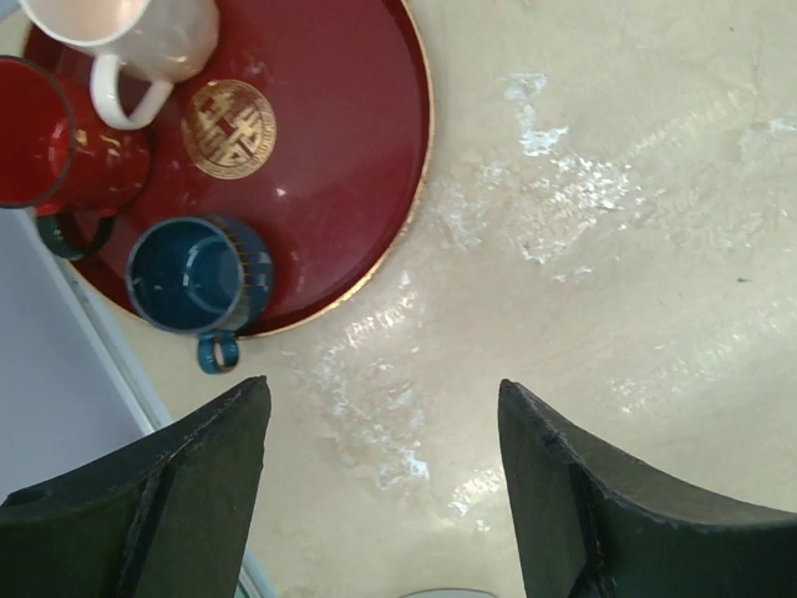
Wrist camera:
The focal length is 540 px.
Query: If the blue mug near column 199, row 273 and the red mug near column 39, row 156 were packed into a tray keeping their left-to-right order from the photo, which end would the red mug near column 39, row 156 go in, right or left?
Result: left
Query: If a pan meant to centre the red mug near column 39, row 156 went the wrong way, which edge of the view would the red mug near column 39, row 156 drift toward, left or right?
Result: left
Query: If air were blown at the blue mug near column 199, row 273 from the photo's middle outward, which way would the blue mug near column 199, row 273 be pushed, right or left?
Result: left
Query: A caption banner slides in from one edge of the photo. From which edge, top or bottom, must it come to cover the red mug near column 39, row 156 before the blue mug near column 199, row 273?
Result: top
